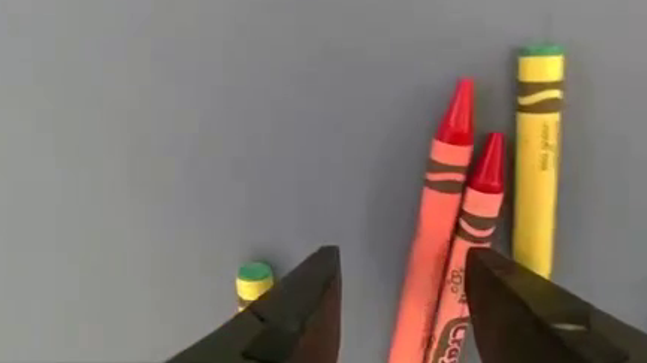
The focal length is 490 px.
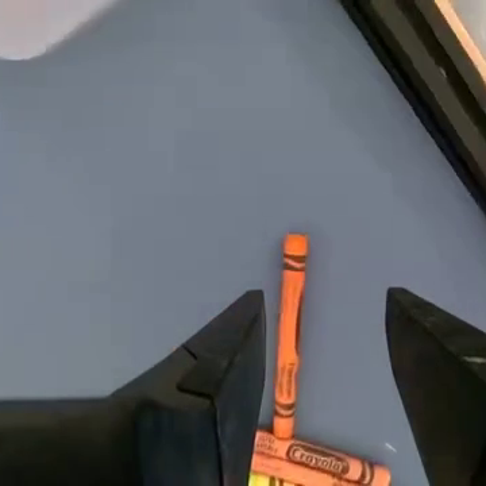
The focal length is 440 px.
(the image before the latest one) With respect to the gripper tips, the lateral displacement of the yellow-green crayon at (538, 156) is 3 centimeters right.
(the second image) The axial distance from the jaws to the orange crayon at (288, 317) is 5 centimeters.
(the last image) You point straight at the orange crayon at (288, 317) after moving 1 centimeter left and 3 centimeters down.
